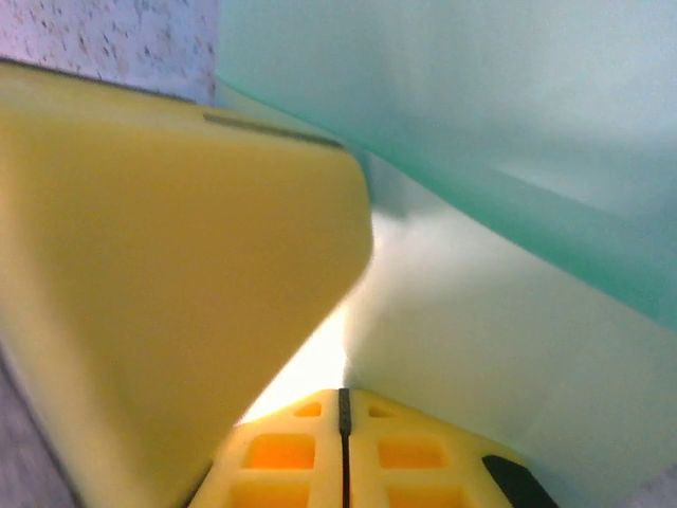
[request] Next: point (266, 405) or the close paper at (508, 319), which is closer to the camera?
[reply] The close paper at (508, 319).
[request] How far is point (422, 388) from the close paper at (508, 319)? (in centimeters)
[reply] ~2.4 centimeters.
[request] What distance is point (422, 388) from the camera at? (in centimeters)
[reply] ~8.0 centimeters.
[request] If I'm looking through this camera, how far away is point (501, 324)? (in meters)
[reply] ~0.065 meters.
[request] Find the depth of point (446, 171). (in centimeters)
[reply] ~6.2 centimeters.
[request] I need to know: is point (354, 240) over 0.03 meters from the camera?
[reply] Yes.
